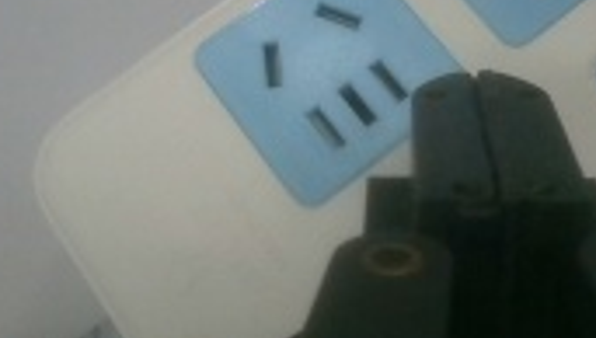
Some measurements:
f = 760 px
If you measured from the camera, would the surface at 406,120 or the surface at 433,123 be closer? the surface at 433,123
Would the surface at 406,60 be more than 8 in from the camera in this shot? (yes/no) no
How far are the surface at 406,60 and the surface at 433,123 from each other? about 1.4 in
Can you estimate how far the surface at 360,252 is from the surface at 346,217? about 1.7 in
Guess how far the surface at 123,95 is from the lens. about 5.1 in
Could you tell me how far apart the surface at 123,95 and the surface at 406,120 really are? about 1.8 in
